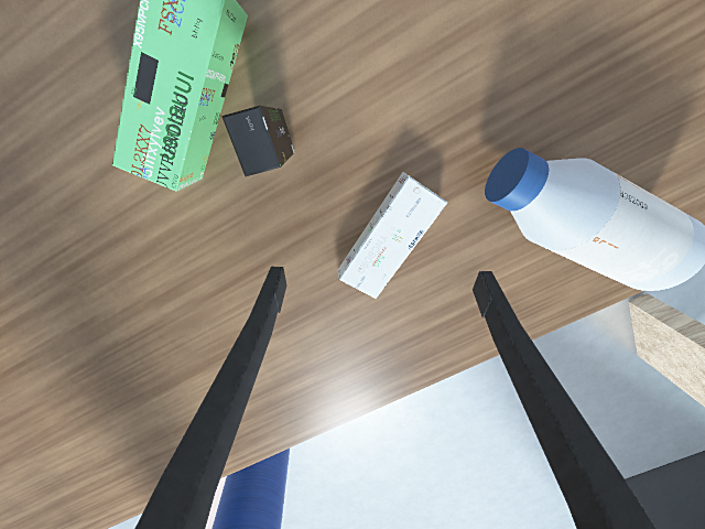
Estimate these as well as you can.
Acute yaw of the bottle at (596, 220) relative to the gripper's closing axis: 23°
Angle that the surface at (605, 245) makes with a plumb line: 67°
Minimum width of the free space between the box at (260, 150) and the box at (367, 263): 0.059 metres
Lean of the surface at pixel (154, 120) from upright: 90°
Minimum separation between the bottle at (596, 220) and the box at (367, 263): 0.020 metres
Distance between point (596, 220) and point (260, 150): 0.160 metres
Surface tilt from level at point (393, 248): 0°
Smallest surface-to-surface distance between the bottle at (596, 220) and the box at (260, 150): 0.108 metres
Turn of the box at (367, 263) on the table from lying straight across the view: 58°
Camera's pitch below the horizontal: 65°
